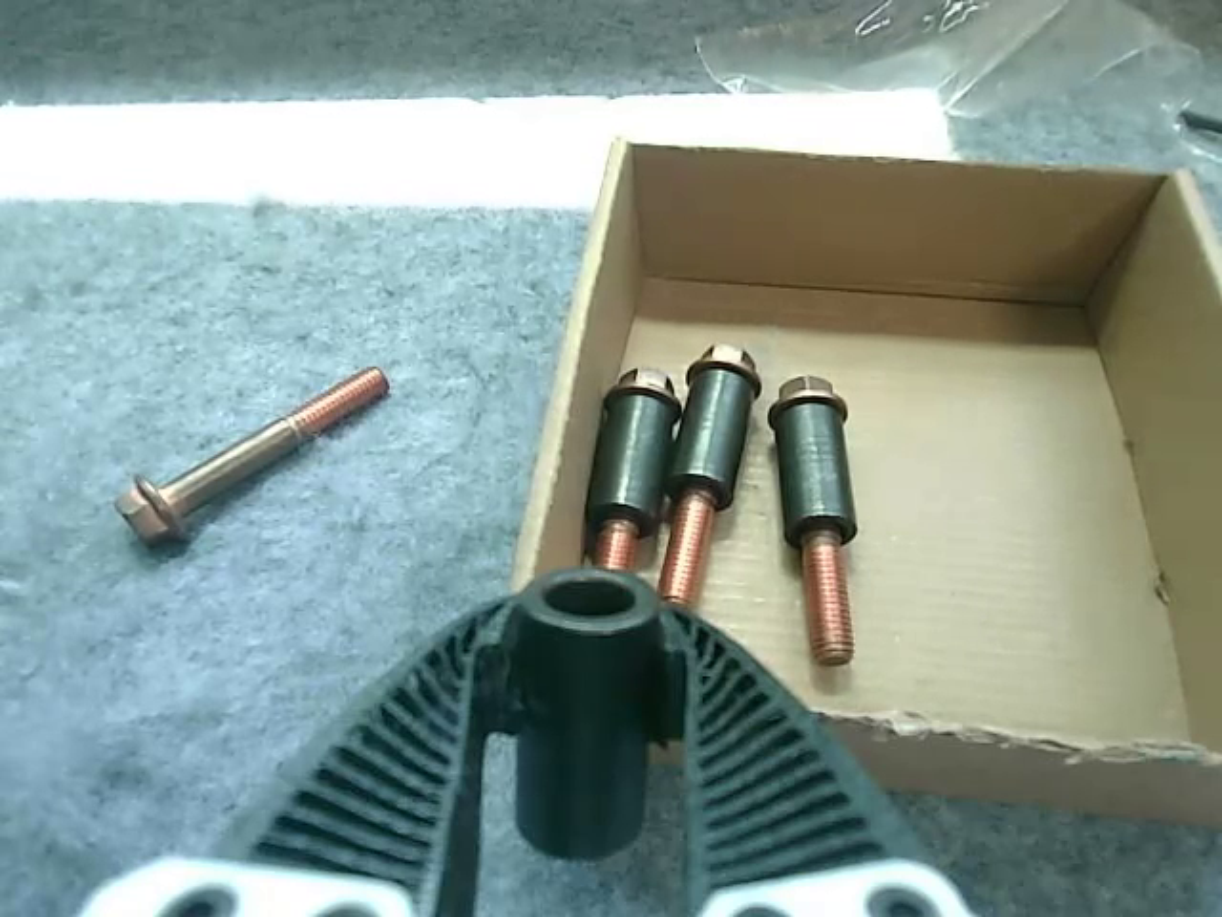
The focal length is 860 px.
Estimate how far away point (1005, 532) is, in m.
0.221
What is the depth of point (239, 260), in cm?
28.5
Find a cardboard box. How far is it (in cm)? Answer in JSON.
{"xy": [571, 344], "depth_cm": 19.2}
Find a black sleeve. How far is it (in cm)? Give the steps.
Location: (579, 736)
Edge pixels: (595, 570), (595, 858)
Size in the image = 858 - 570 = 288 px
True size: about 4.0 cm
Distance = focal length * true size / size in the image = 860 * 4.0 / 288 = 11.9 cm
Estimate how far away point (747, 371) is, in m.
0.230
